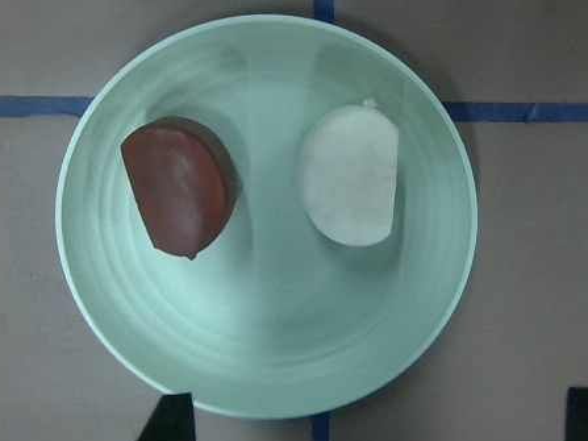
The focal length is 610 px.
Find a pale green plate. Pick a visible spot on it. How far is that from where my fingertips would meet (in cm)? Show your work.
Where the fingertips would meet: at (375, 408), depth ≈ 16.0 cm
Pale green plate: at (286, 321), depth ≈ 32.7 cm
Ahead = object depth - fingertip depth = 32.7 - 16.0 = 16.7 cm
Right of the fingertips ≈ -3.5 cm
Down from the fingertips ≈ 1.4 cm
Straight-line distance = sqrt(ahead^2 + right^2 + down^2) = sqrt(16.7^2 + (-3.5)^2 + 1.4^2) = 17.1 cm
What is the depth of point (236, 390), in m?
0.32
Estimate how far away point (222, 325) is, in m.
0.32
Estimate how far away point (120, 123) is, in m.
0.28
